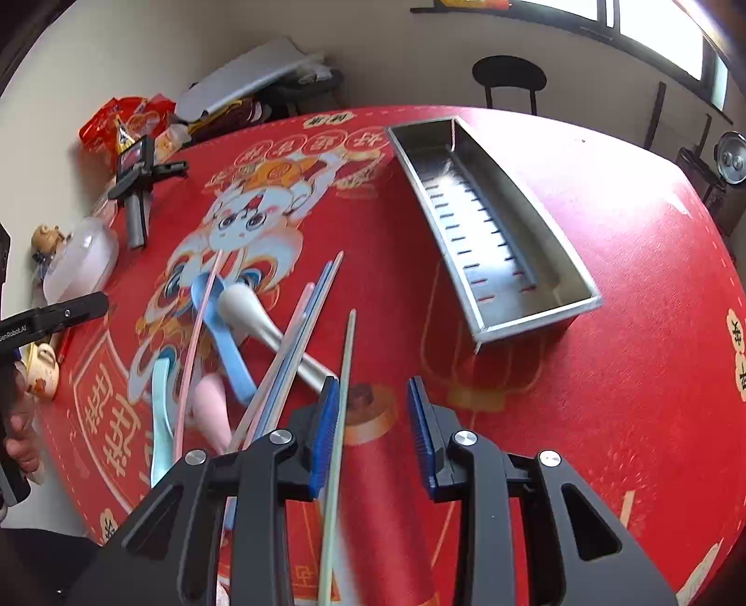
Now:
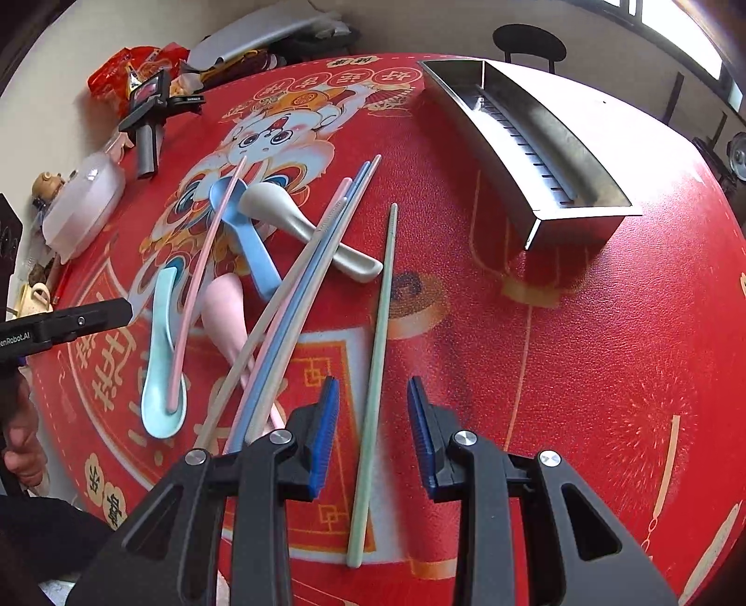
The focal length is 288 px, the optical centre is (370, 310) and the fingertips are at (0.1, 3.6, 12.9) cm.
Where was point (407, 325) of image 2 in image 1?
[359, 432]
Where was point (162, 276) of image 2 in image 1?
[157, 368]
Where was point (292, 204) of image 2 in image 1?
[261, 311]
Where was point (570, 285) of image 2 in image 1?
[520, 383]
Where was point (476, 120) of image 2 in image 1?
[432, 211]
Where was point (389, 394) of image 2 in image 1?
[345, 489]
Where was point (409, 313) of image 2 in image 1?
[362, 422]
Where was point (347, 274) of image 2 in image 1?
[309, 386]
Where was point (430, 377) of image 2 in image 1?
[379, 479]
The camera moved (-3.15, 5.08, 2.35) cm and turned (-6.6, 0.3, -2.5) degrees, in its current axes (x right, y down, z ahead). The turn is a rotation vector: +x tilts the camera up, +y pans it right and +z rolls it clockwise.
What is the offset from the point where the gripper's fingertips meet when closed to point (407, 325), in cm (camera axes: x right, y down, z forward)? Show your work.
Match in image 1: (359, 432)
Lens distortion: too large to triangulate
Depth ≈ 16.1 cm
Right of the camera = (x - centre x) × depth / focal length = (407 - 370) × 16.1 / 288 = 2.1 cm
Down from the camera = (y - centre y) × depth / focal length = (325 - 310) × 16.1 / 288 = 0.8 cm
From the fingertips = (right, down, depth) - fingertips = (2.1, 0.8, 16.1) - (0.1, 3.6, 12.9) = (2.0, -2.8, 3.2) cm
Between the fingers? no
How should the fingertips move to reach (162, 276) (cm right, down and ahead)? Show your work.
Match in image 1: (157, 368)
Lens distortion: too large to triangulate
Depth ≈ 19.5 cm
Right of the camera ≈ -17.7 cm
Down from the camera ≈ -2.8 cm
From the fingertips = (right, down, depth) - fingertips = (-17.7, -2.8, 19.5) - (0.1, 3.6, 12.9) = (-17.8, -6.4, 6.6) cm
Between the fingers? no
